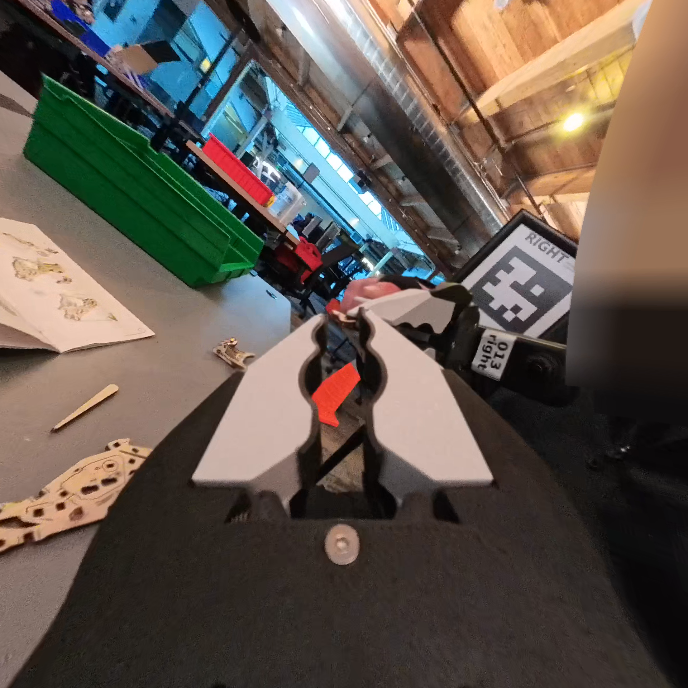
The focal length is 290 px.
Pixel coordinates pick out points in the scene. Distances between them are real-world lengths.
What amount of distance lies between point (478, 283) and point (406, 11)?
3.868 metres

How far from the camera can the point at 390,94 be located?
3.634 metres

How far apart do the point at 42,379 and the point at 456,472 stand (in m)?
0.253

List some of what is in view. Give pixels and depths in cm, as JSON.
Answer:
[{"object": "open instruction booklet", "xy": [56, 290], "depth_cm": 24.7}, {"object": "wooden stick", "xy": [85, 407], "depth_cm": 18.9}, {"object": "punched wooden sheet", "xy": [74, 487], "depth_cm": 15.4}, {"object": "small wooden assembly", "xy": [232, 352], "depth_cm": 37.3}, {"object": "green bin", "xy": [130, 186], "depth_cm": 39.1}, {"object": "grey table", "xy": [167, 372], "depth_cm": 27.2}]

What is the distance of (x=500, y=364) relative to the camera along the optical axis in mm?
240

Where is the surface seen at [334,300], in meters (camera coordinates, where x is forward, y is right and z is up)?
(3.808, -0.130, 0.579)

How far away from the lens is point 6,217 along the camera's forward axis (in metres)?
0.276

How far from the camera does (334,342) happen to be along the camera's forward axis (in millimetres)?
3987

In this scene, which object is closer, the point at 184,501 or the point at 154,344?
the point at 184,501

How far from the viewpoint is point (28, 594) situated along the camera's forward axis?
4.70 inches

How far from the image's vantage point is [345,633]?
40 mm

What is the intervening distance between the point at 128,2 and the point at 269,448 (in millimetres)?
8351

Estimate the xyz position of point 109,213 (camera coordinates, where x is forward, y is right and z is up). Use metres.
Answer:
(0.406, -0.329, 0.184)

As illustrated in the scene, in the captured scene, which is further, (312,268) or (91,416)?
(312,268)

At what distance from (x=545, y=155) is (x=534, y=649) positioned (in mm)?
4727

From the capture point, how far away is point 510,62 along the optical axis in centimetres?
287.3

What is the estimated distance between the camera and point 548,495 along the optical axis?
6.0 cm

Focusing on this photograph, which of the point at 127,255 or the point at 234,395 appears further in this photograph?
the point at 127,255
